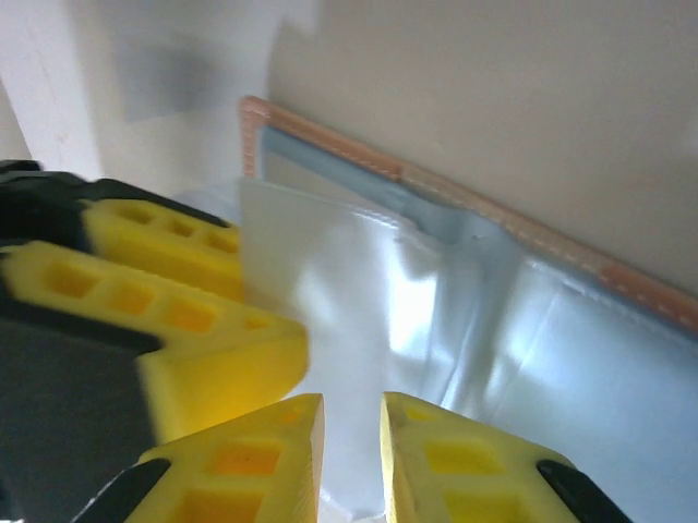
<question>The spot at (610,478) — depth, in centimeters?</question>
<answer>7.6 cm</answer>
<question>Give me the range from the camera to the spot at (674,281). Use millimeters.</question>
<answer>64 mm</answer>
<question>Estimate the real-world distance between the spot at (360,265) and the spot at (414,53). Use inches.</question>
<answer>1.8 in</answer>
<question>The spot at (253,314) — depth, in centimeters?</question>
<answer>9.7 cm</answer>
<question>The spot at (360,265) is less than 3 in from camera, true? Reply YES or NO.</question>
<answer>NO</answer>
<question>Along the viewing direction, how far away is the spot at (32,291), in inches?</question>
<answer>3.1 in</answer>
